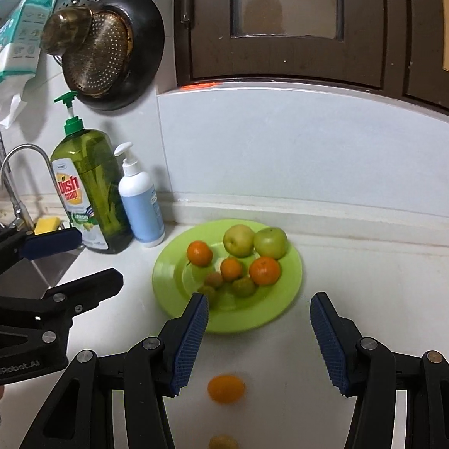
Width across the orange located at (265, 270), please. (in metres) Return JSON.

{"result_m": 0.043}

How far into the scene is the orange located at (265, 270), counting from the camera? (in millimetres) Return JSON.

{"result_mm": 317}

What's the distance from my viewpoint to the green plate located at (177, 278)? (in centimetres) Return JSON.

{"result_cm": 33.7}

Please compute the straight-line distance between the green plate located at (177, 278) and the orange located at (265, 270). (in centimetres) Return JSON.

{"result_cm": 13.3}

